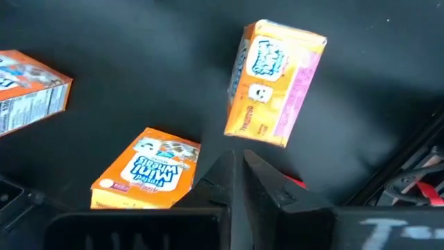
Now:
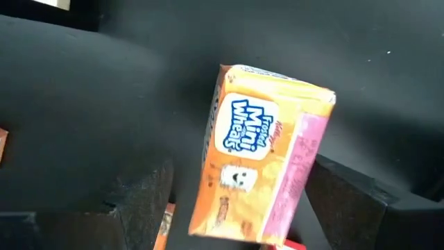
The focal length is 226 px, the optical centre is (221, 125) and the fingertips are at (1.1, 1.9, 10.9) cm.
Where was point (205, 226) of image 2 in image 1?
[235, 127]
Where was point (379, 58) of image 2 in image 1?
[381, 26]
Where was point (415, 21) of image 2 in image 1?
out of view
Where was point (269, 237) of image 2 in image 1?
[277, 137]
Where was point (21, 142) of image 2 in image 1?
[81, 89]
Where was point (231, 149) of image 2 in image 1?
[257, 73]
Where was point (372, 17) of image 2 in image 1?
out of view
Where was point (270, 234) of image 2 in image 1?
[278, 135]
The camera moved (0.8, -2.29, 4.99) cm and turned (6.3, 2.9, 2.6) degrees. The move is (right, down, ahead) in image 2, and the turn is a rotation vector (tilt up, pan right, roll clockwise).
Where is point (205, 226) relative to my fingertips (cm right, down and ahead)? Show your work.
Same point in image 1: (235, 127)
Lens distortion: small
With the camera's turn undone = (235, 127) rotated by (-6.3, -2.9, -2.6) degrees = (224, 152)
Shift in y = 152 − 226 = -74 px
Pixels from centre = 152 − 125 = 27 px
Depth = (focal length × move down − pixels from centre × move ahead) ÷ shift = (226 × (-2.29) − 27 × 4.99) ÷ (-74) = (-517.54 − 134.73) ÷ (-74) = -652.27 ÷ (-74) = 8.8 cm
Right of the camera = (x − centre x) × depth ÷ focal length = (205 − 221) × 8.8 ÷ 226 = -0.6 cm
Down from the camera = (y − centre y) × depth ÷ focal length = (226 − 125) × 8.8 ÷ 226 = 3.9 cm
Offset = (right, down, depth) − fingertips = (-0.6, 3.9, 8.8) − (1.1, 1.9, 10.9) = (-1.7, 2.0, -2.1) cm
Between the fingers? maybe
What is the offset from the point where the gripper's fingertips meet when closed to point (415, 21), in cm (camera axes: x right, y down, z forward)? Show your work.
Same point in image 1: out of view, so can't triangulate
Depth by eye ≈ 18.2 cm
Right of the camera ≈ 15.9 cm
Down from the camera ≈ -8.4 cm
Offset = (right, down, depth) − fingertips = (15.9, -8.4, 18.2) − (1.1, 1.9, 10.9) = (14.8, -10.3, 7.3) cm
Between the fingers? no
